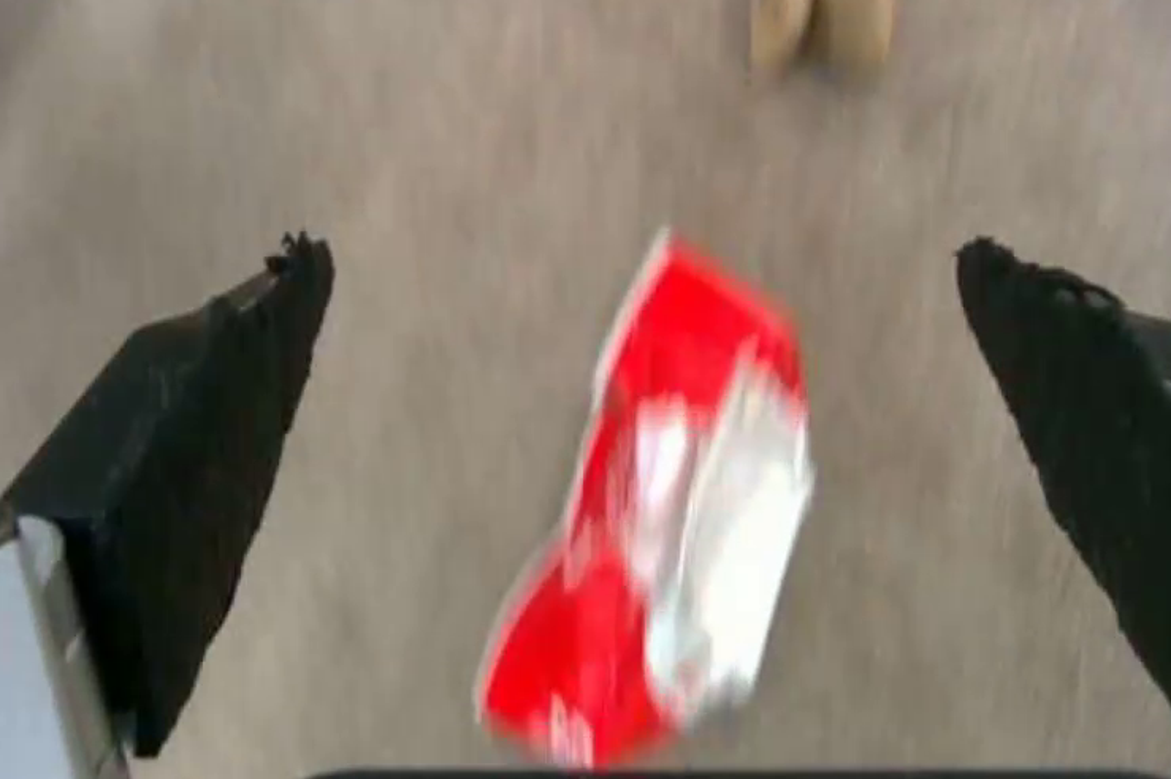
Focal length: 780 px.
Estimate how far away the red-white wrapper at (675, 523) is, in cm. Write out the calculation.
Actual span ≈ 9.0 cm
Opposite edges: (571, 483), (787, 567)
Span in the image = sqrt((787 - 571)^2 + (567 - 483)^2) = 232 px
Distance from the camera = focal length * actual span / span in the image = 780 * 9.0 / 232 = 30.3 cm
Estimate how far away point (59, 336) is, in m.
0.379
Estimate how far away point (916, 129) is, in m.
0.369
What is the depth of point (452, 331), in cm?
36.0
